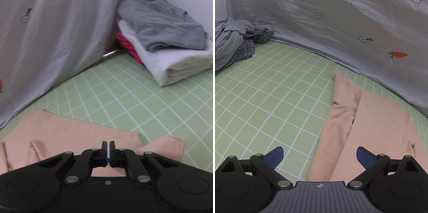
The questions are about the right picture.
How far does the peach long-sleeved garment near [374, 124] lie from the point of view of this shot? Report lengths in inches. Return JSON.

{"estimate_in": 11.0}

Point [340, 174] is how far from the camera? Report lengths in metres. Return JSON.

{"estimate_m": 0.187}

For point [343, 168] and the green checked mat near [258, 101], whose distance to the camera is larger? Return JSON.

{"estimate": "green checked mat near [258, 101]"}

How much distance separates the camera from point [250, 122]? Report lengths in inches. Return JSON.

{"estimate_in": 9.2}

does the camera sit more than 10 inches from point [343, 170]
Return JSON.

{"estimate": false}

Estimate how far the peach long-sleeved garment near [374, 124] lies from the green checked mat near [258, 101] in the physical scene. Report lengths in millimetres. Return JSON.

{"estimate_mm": 292}

